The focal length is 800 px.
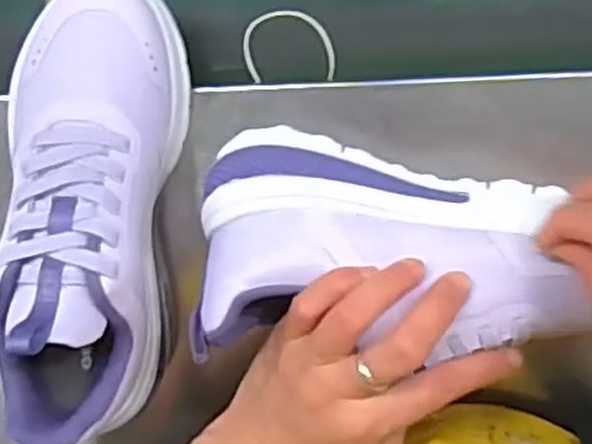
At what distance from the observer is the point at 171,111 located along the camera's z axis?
0.434 meters

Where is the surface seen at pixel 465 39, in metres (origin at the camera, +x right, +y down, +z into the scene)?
(0.103, -0.111, 0.475)

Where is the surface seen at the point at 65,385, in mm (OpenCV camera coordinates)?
(-125, 88, 459)

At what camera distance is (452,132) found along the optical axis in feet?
1.529

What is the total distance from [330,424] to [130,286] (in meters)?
0.115

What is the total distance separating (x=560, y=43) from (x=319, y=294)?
228mm

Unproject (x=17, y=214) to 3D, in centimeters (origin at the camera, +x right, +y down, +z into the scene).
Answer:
(-13.3, -0.5, 39.5)

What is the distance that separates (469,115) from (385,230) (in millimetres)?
116

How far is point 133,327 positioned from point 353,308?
0.113m

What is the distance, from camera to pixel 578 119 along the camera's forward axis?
44.9 cm

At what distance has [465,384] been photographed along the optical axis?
0.379 meters

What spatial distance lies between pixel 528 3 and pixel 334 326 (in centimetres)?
24.1

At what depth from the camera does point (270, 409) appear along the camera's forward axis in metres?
0.398

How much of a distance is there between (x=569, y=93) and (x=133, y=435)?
1.190 feet

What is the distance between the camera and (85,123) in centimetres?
40.1

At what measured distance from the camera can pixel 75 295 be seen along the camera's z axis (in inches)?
15.00

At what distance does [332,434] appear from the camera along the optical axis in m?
0.378

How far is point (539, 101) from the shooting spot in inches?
17.87
